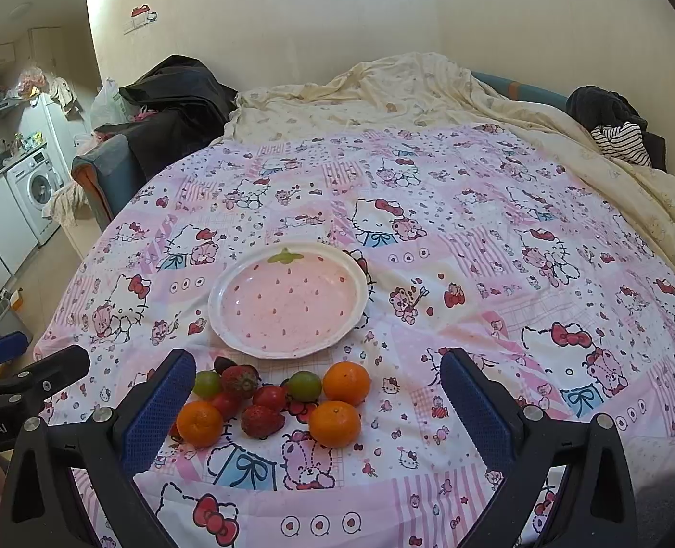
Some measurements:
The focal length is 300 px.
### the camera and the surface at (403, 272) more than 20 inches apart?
No

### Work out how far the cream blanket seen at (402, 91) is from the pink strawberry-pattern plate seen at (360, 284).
49.3 inches

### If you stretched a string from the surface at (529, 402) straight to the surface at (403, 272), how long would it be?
8.9 inches

